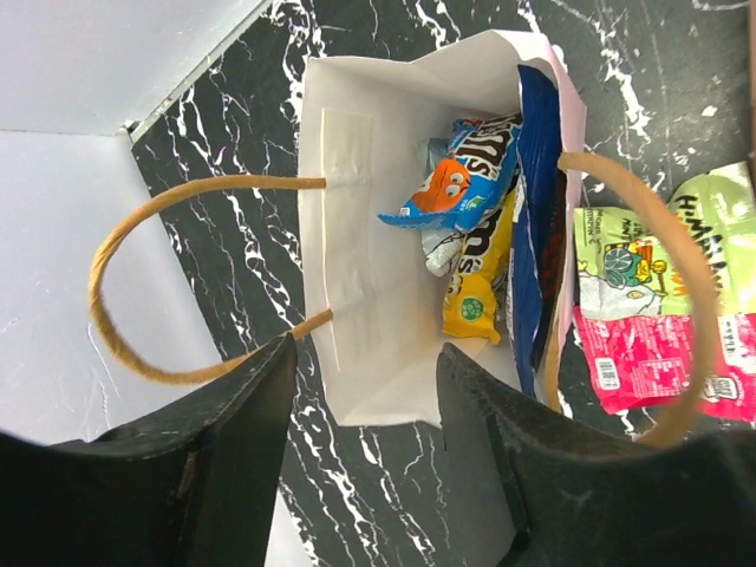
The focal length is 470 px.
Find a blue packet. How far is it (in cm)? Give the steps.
Position in the image: (466, 188)
Edges: (441, 159), (497, 205)
Span in the image = √((497 − 441)² + (205 − 159)²) = 72 px
True span ≈ 3.7 cm
Distance from the camera = focal length × true span / span in the image = 470 × 3.7 / 72 = 24.2 cm
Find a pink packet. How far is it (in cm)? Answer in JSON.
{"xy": [639, 354], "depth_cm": 31.2}
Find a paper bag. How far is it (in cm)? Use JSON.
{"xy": [369, 109], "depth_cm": 20.8}
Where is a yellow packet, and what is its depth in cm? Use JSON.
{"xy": [470, 306], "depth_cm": 25.9}
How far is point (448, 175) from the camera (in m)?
0.233
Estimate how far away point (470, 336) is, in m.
0.274
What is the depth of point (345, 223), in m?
0.217
